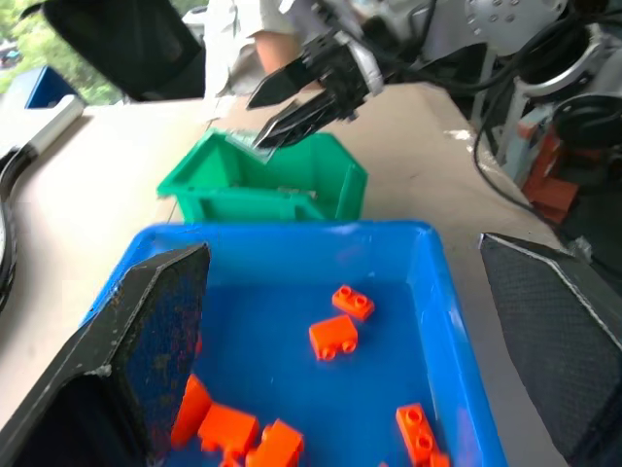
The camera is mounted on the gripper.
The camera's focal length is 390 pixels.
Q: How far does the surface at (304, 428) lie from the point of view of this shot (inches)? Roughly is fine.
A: 9in, roughly.
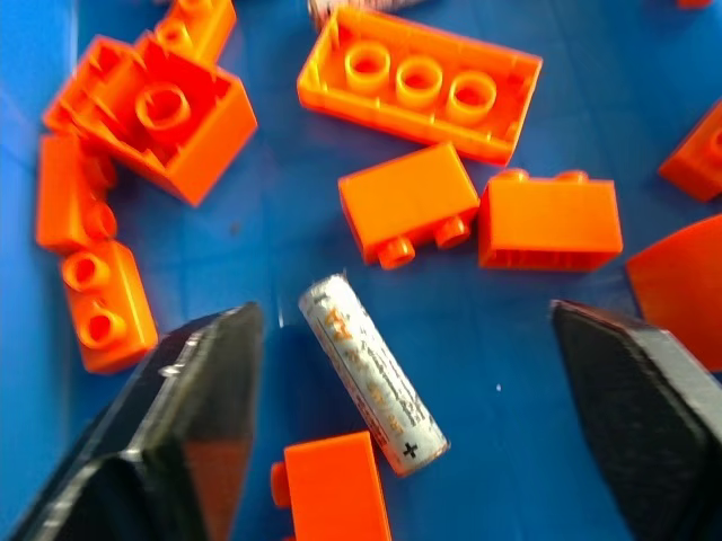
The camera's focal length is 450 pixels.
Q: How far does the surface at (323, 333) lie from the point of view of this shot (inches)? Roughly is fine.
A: 4in, roughly.
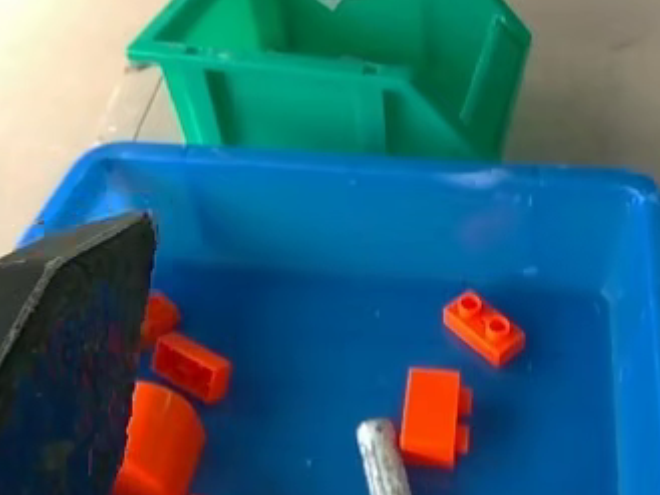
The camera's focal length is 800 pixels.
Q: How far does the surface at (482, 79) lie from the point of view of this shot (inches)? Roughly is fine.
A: 14in, roughly.
